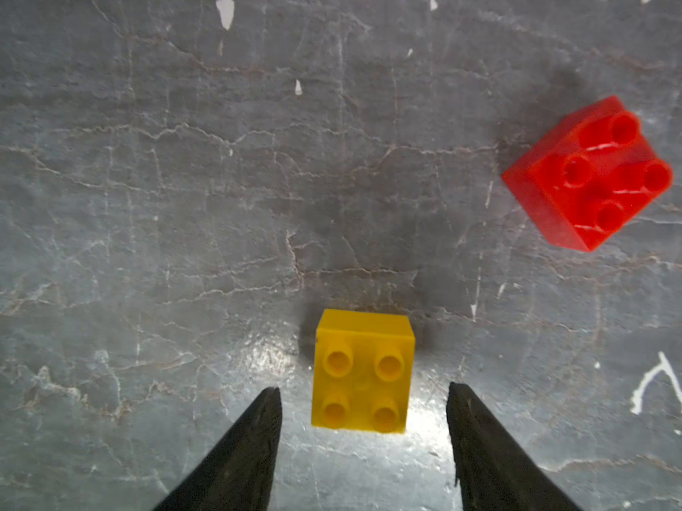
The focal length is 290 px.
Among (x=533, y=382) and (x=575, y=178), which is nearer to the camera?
(x=575, y=178)

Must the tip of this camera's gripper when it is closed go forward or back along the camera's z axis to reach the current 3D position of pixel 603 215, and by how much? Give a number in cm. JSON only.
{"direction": "back", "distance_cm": 1.7}

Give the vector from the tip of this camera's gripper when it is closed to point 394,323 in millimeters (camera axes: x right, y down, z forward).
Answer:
(11, -25, 3)

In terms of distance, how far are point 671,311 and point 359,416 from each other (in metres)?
0.12

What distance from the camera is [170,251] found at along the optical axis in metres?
0.11

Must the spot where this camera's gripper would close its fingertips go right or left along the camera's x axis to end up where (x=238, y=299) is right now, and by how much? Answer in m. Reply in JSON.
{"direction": "left", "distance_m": 0.047}

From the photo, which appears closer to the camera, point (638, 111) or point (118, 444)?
point (638, 111)

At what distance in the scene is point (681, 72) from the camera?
0.09 m

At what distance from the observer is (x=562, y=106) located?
0.305ft

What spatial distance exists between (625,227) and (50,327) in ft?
0.73

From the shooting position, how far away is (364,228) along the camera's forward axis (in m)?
0.11

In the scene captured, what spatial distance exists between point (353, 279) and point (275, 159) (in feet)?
0.17

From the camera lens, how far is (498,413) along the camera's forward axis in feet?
0.37

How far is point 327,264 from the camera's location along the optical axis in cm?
10.9

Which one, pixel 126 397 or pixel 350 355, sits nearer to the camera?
pixel 350 355

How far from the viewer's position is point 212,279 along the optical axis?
11.4 centimetres

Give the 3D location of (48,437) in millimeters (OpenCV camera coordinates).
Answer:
(-118, 69, 130)

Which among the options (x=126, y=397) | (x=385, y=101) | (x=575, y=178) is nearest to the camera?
(x=575, y=178)

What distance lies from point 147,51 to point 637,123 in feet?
0.51

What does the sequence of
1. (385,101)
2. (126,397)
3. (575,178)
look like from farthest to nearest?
(126,397), (385,101), (575,178)

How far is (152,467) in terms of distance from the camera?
128 millimetres

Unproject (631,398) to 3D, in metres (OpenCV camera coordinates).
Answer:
(0.115, 0.053, 0.106)

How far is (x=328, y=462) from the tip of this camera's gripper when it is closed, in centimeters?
4.2

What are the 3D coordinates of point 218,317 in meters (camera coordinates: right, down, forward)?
(-0.047, 0.022, 0.116)

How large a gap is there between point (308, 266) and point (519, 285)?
8.0 cm

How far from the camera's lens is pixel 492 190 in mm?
99

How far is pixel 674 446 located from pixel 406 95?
0.551 ft
